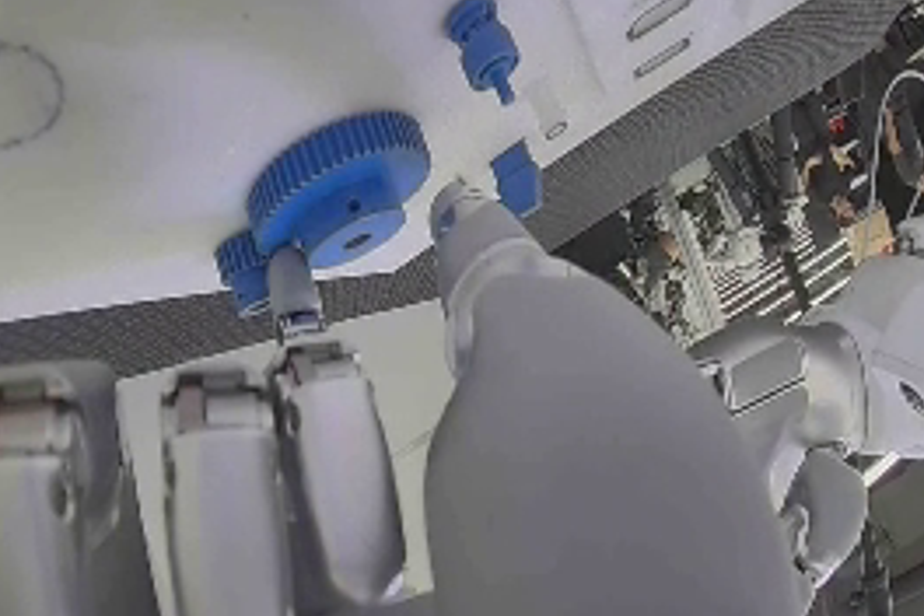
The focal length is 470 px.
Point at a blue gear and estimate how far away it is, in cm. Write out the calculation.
Location: (341, 190)
Opposite edges: (249, 223), (428, 163)
Span in pixels = sqrt((428 - 249)^2 + (223 - 163)^2) = 189 px
Real span: about 5.9 cm
Depth = focal length * real span / span in pixels = 470 * 5.9 / 189 = 14.7 cm
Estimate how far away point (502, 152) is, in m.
0.216
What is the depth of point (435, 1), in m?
0.102
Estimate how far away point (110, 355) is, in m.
0.218
